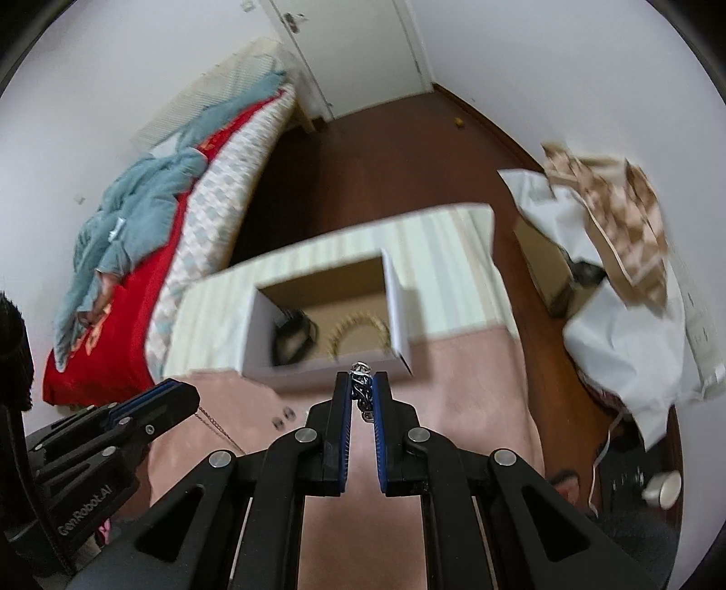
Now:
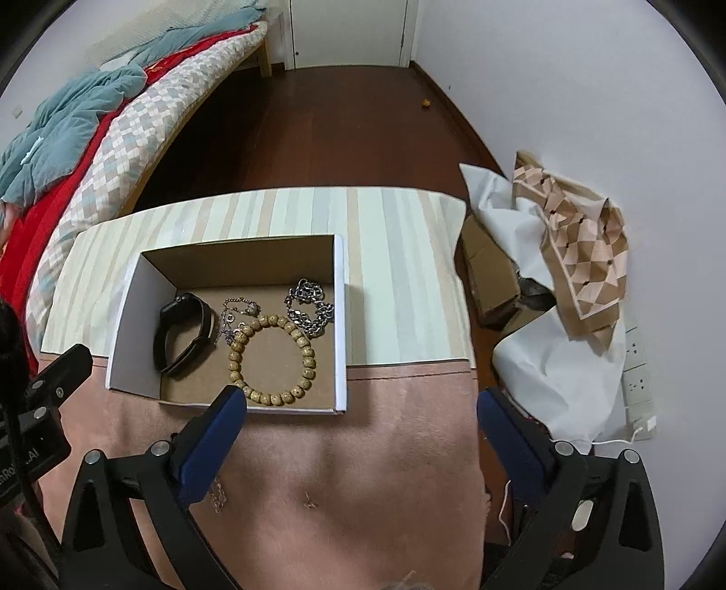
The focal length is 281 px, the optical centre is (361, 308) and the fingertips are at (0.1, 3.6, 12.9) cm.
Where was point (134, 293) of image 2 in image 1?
[255, 315]
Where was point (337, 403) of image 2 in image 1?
[396, 352]
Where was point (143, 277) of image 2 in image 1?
[260, 304]
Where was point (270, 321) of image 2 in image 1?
[354, 320]
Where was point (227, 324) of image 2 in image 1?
[323, 328]
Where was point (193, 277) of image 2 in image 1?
[295, 299]
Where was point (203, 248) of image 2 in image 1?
[299, 278]
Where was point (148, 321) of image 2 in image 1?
[265, 334]
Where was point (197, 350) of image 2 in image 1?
[304, 348]
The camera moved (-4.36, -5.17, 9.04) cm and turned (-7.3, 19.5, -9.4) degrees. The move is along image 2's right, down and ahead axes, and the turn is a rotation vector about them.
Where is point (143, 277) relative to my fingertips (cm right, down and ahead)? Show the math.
Same point in image 1: (260, 304)
Lens distortion: too large to triangulate
Estimated depth ≈ 18.6 cm
Right of the camera ≈ -18.7 cm
Down from the camera ≈ -2.6 cm
Offset = (right, down, depth) - fingertips = (-18.7, -2.6, 18.6) - (0.1, 3.6, 12.9) = (-18.8, -6.2, 5.7) cm
Is that point where the fingertips would close? no
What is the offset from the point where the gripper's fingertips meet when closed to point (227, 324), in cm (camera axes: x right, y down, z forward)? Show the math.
Same point in image 1: (323, 328)
Lens distortion: small
Corrected for the turn = (323, 328) rotated by (7.3, -19.5, 9.4) degrees = (217, 276)
Disparity in y = 276 - 324 = -48 px
Pixels from centre = 276 - 308 = -32 px
Depth = (focal length * move down - pixels from centre * move ahead) / disparity = (281 * (-5.17) - (-32) * 9.04) / (-48) = (-1452.77 - (-289.28)) / (-48) = -1163.49 / (-48) = 24.2 cm
Right of the camera ≈ -12.6 cm
Down from the camera ≈ 1.5 cm
Offset = (right, down, depth) - fingertips = (-12.6, 1.5, 24.2) - (0.1, 3.6, 12.9) = (-12.7, -2.1, 11.3) cm
Is that point where the fingertips would close? no
